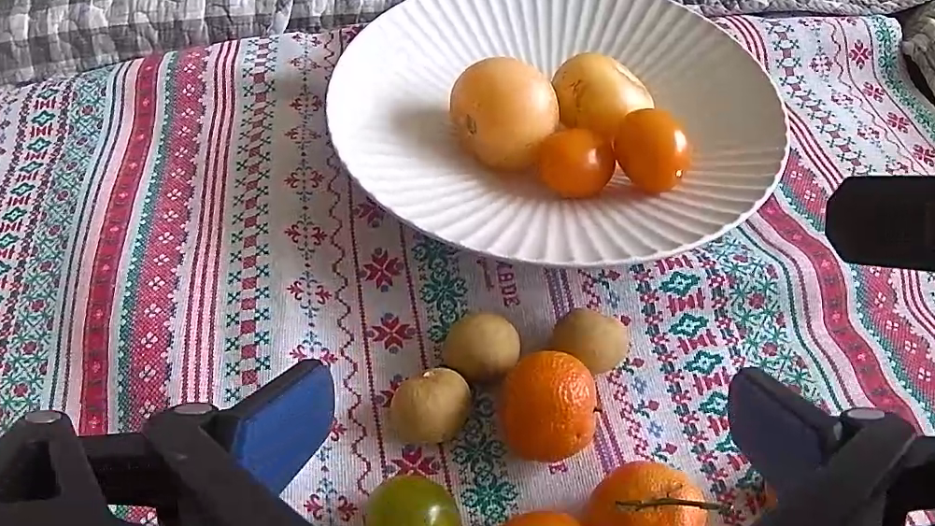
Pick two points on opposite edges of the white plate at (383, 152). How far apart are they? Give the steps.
Actual size ≈ 20.3 cm
Opposite edges: (327, 120), (786, 120)
Size in the image = 786 − 327 = 459 px
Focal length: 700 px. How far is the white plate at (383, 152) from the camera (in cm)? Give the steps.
Distance = focal length × actual size ÷ size in the image = 700 × 20.3 ÷ 459 = 31.0 cm
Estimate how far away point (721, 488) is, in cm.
22.1
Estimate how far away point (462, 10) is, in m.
0.36
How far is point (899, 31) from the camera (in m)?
0.40
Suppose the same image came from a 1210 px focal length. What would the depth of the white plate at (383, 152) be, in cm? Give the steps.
Distance = focal length × actual size ÷ size in the image = 1210 × 20.3 ÷ 459 = 53.5 cm
